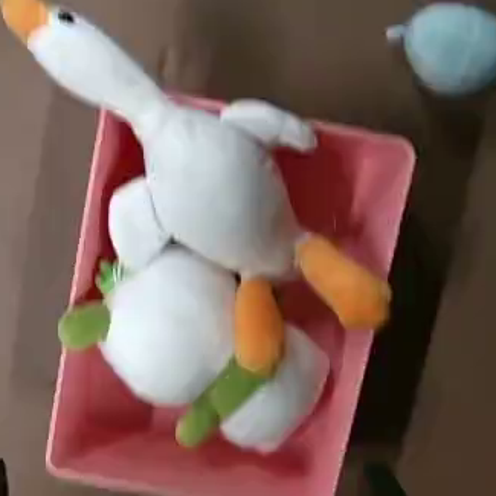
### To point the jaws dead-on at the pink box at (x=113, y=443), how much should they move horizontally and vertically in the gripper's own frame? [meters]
0.089 left; 0.158 down

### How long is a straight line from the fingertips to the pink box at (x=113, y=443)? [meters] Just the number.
0.412

